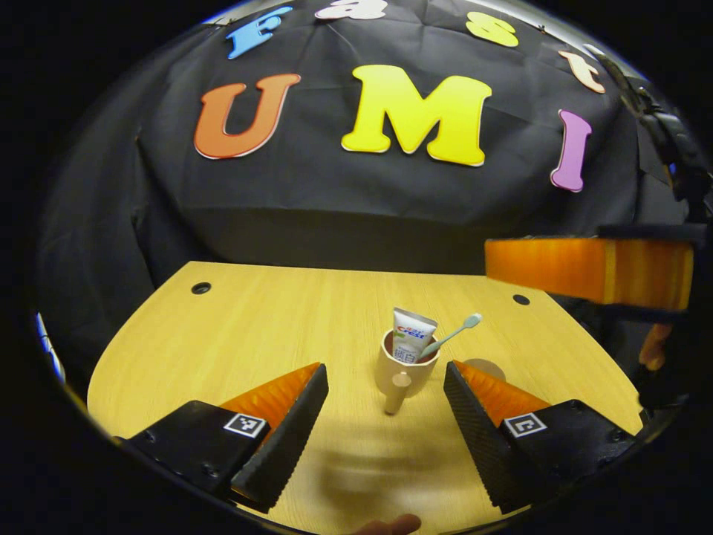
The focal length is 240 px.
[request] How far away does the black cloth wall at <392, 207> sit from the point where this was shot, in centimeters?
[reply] 49.2 centimeters
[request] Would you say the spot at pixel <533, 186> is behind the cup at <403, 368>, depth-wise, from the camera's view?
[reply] yes
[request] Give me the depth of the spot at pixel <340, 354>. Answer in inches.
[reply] 12.4 inches
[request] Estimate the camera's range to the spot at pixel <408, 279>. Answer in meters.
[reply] 0.530 meters
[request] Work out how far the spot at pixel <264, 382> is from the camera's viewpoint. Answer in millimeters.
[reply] 253 millimeters
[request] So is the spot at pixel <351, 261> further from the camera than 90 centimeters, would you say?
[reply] no
